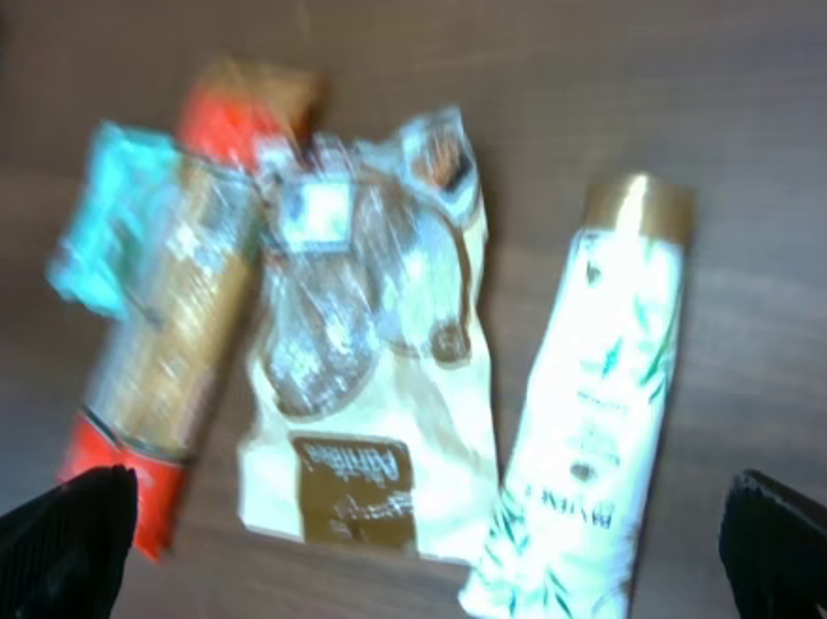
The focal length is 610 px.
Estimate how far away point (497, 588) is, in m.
0.279
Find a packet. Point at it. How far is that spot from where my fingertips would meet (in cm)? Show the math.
Where the fingertips would meet: at (422, 502), depth ≈ 9.5 cm
Packet: at (368, 443), depth ≈ 32.3 cm
Forward = object depth − fingertip depth = 32.3 − 9.5 = 22.8 cm
Right of the fingertips ≈ -2.9 cm
Down from the fingertips ≈ 5.3 cm
Total distance = √(forward² + right² + down²) = √(22.8² + (-2.9)² + 5.3²) = 23.6 cm
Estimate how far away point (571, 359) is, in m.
0.266
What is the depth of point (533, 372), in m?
0.285
